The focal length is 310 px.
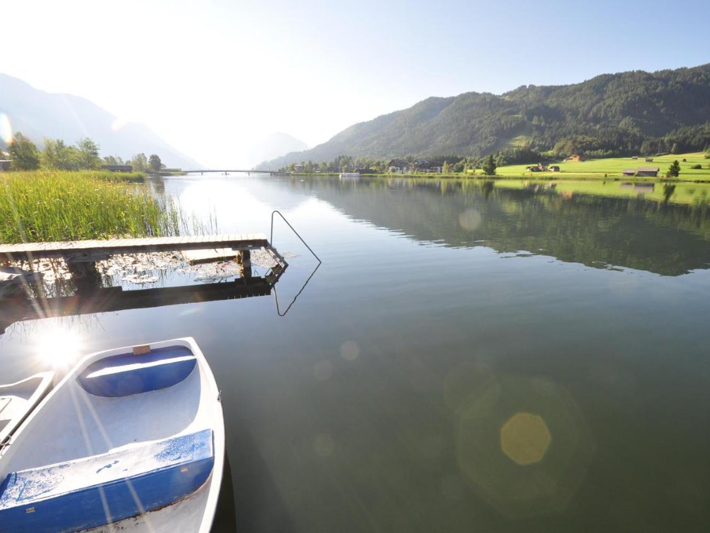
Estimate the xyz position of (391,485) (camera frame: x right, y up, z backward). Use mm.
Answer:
(652, -3850, -5499)

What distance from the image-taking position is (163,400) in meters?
6.51

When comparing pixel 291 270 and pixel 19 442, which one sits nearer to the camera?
pixel 19 442

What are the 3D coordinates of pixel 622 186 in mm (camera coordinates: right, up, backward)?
(67127, 20053, -77871)

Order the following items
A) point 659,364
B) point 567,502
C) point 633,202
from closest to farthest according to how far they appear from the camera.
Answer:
point 567,502
point 659,364
point 633,202

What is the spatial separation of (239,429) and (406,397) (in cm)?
385

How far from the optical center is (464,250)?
21337 millimetres

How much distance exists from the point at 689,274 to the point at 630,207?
32651mm

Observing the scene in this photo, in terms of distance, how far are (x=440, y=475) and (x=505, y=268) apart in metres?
14.3

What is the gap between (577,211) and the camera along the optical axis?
1506 inches

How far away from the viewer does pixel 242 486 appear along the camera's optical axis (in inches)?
216

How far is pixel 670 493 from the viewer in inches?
213

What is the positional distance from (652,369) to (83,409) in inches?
548

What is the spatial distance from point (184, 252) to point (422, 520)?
64.2ft

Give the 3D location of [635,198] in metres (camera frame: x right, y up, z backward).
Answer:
(47.33, 11.47, -52.31)

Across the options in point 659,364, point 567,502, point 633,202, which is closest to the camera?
point 567,502

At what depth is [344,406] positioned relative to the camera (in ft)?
24.2

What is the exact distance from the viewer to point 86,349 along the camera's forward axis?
953 centimetres

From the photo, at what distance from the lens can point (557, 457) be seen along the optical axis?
6.07 metres

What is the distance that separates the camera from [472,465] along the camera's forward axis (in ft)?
19.3

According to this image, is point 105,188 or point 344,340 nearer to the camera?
point 344,340

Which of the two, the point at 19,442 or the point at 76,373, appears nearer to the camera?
the point at 19,442

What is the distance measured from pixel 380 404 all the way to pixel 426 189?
7608 cm
